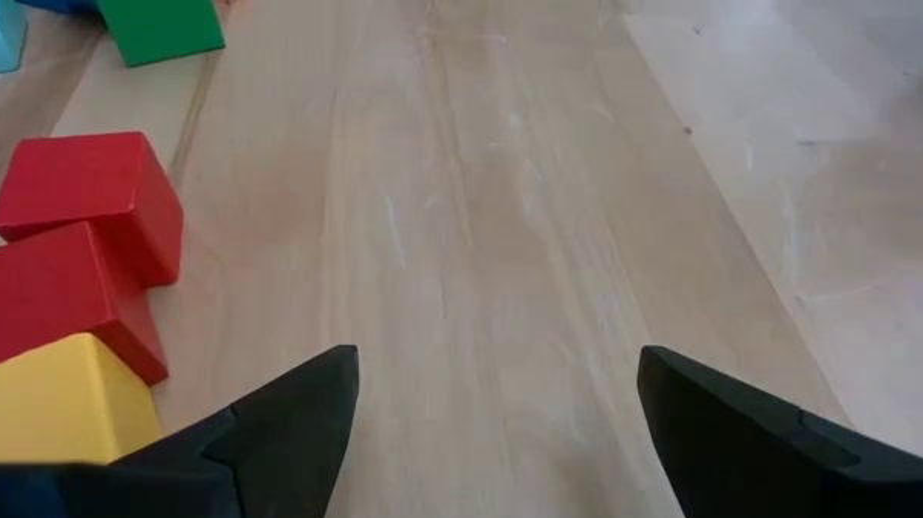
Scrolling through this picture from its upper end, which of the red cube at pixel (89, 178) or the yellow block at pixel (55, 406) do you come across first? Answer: The red cube
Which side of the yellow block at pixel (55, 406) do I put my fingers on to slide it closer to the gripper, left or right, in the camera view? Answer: Left
